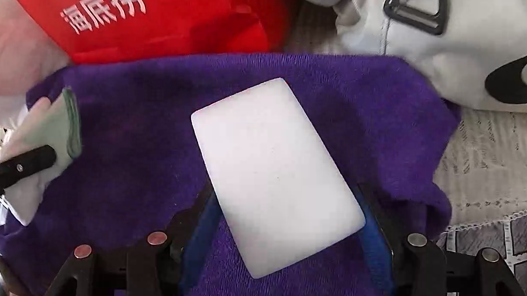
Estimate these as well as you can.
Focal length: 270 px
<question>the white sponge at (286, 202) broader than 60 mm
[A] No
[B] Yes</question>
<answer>A</answer>
